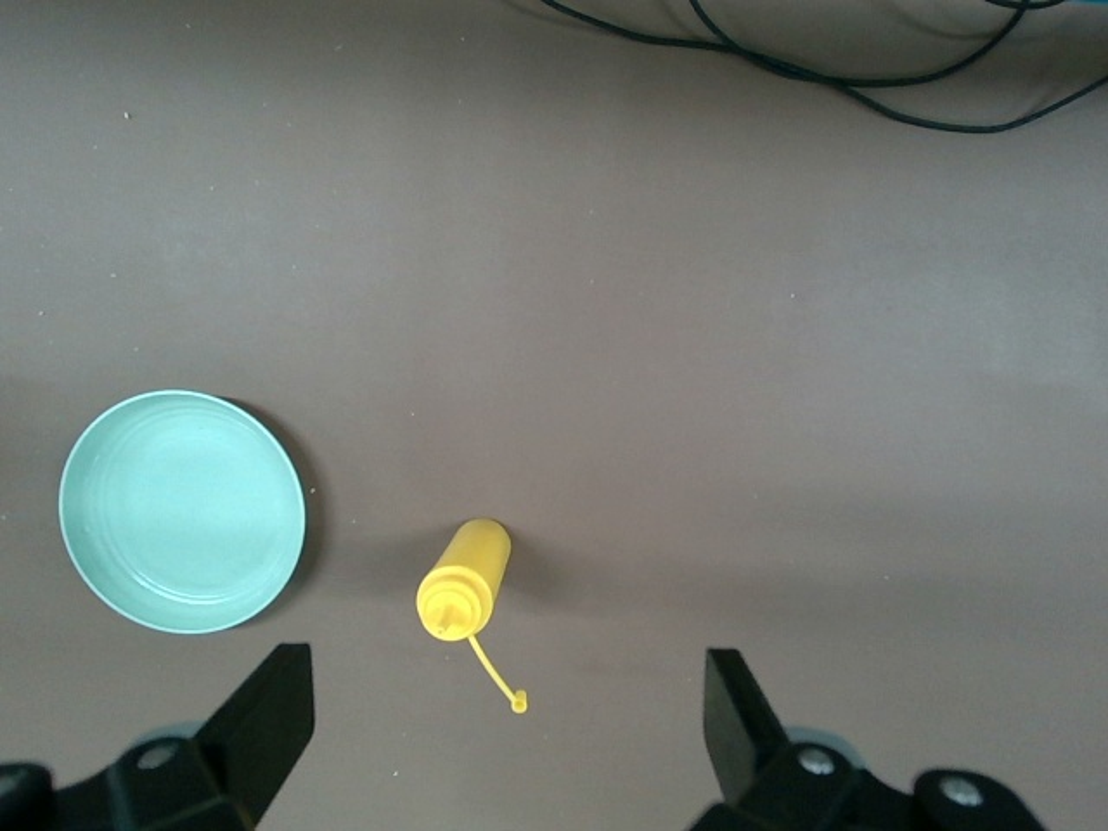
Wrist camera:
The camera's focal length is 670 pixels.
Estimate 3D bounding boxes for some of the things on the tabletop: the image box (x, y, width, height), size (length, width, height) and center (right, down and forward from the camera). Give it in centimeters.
yellow squeeze bottle: [416, 519, 112, 194], [9.9, 4.7, 15.5], [-3.8, 12.4, 47.8] cm
turquoise plate: [59, 391, 246, 243], [19.5, 19.2, 2.1], [-30.2, 7.8, 54.8] cm

